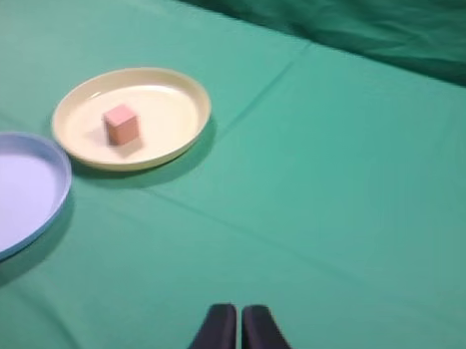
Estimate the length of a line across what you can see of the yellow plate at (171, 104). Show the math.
Actual span ≈ 19.0 cm
Edge pixels: (53, 119), (208, 119)
Span in the image = 208 − 53 = 155 px
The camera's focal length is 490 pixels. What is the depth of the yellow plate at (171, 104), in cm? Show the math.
Distance from the camera = focal length × actual span ÷ span in the image = 490 × 19.0 ÷ 155 = 60.1 cm
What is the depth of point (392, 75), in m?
0.68
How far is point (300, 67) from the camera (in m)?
0.70
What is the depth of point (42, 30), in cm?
79.0
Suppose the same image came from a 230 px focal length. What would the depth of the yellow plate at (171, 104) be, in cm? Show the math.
Distance from the camera = focal length × actual span ÷ span in the image = 230 × 19.0 ÷ 155 = 28.2 cm
